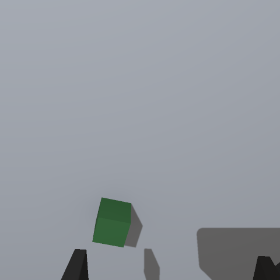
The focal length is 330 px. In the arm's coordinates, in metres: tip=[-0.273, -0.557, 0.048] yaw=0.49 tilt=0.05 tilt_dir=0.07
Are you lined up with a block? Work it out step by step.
Block: at (112, 222)
Spot straight below the gripper: (158, 170)
Error right in the image ≈ -0.028 m
Error up in the image ≈ -0.026 m
Image right, in the arm's axes = (cos(yaw), sin(yaw)) = (cos(0.49), sin(0.49)) = (0.882, 0.471)
Image up, in the arm's axes = (-sin(yaw), cos(yaw)) = (-0.471, 0.882)
Move = error right × image right + error up × image up = -0.028 × (0.882, 0.471) + (-0.026) × (-0.471, 0.882) = (-0.012, -0.036) m
Target = tip + move = (-0.273, -0.557) + (-0.012, -0.036) = (-0.285, -0.593) m
Length of the move = √((-0.012)² + (-0.036)²) = 0.038 m
Lined up (within 0.02 m)? 0.038 ≥ 0.02, so no
